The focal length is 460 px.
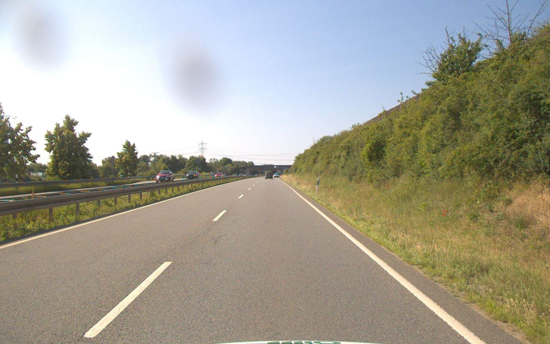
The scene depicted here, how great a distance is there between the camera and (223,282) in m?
6.31

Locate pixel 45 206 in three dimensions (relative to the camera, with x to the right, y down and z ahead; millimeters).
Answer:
(-6470, 989, 12766)

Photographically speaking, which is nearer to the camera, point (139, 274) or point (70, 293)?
point (70, 293)

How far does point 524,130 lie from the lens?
12.7 meters

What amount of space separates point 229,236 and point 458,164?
7450 mm

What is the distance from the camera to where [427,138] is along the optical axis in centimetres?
2043

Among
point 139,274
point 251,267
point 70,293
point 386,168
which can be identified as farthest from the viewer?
point 386,168

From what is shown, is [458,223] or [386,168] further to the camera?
[386,168]

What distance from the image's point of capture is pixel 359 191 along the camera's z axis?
2945cm

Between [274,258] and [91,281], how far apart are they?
305 cm

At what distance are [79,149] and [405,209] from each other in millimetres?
44387

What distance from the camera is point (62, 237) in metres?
10.5

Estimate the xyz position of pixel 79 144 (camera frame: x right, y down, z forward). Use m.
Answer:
(-22.56, -2.65, 52.25)

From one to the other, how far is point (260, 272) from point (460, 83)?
58.4ft

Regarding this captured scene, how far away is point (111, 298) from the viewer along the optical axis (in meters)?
5.51

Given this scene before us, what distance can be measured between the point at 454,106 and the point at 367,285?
14174 mm

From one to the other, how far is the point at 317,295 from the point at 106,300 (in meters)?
2.52

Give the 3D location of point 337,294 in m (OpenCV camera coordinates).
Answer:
(0.72, 1.48, 5.75)

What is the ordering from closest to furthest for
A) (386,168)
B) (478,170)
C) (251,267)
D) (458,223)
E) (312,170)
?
(251,267), (458,223), (478,170), (386,168), (312,170)

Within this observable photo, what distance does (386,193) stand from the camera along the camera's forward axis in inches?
869

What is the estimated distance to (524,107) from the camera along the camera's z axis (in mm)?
12924

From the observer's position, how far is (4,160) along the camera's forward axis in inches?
1437

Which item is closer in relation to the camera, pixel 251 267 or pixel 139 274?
pixel 139 274
